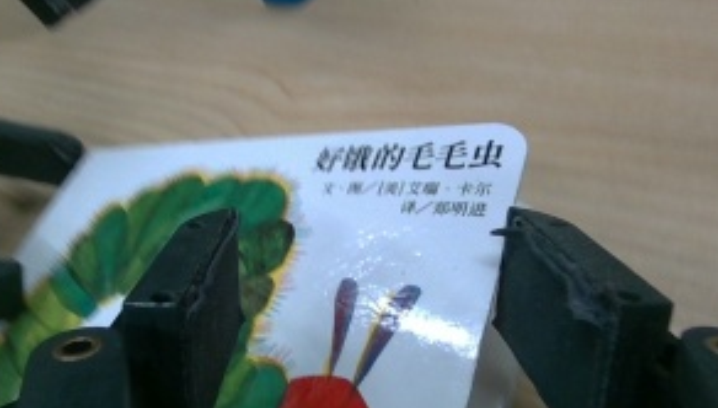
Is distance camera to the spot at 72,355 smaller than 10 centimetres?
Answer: yes
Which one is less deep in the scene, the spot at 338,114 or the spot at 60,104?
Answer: Of the spot at 338,114 and the spot at 60,104, the lower depth value goes to the spot at 338,114.
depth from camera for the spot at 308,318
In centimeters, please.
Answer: The scene depth at the spot at 308,318 is 11.3 centimetres.
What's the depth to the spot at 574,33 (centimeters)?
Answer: The range from the camera to the spot at 574,33 is 19.2 centimetres.
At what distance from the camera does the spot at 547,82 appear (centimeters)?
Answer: Looking through the camera, the spot at 547,82 is about 18.3 centimetres away.
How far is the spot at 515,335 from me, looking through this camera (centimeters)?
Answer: Measured from the camera, the spot at 515,335 is 9.2 centimetres away.
